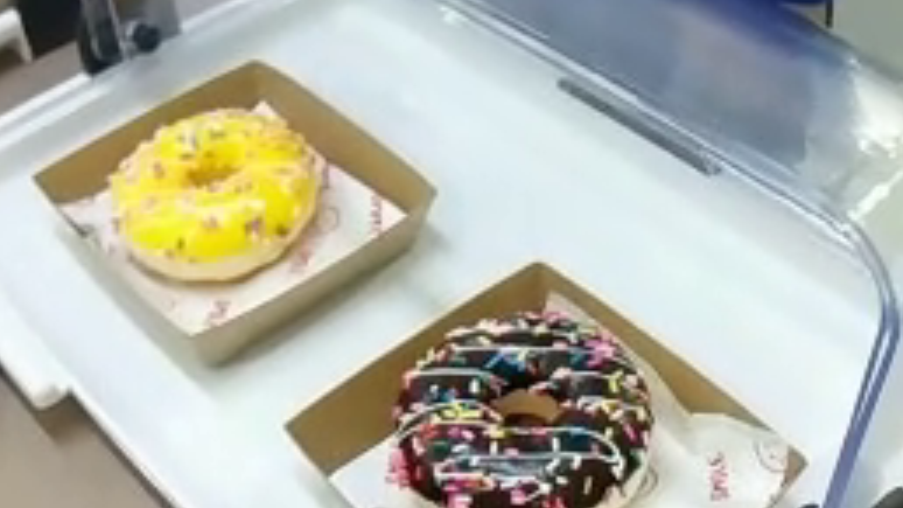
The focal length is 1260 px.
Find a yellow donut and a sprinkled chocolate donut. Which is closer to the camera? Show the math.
Yellow donut: at (215, 197), depth ≈ 54.0 cm
Sprinkled chocolate donut: at (526, 415), depth ≈ 44.3 cm
Compare the depths: 44.3 < 54.0
Closer to the camera: sprinkled chocolate donut
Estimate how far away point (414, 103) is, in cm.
63.3
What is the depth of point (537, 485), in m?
0.43
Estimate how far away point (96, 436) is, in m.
0.50
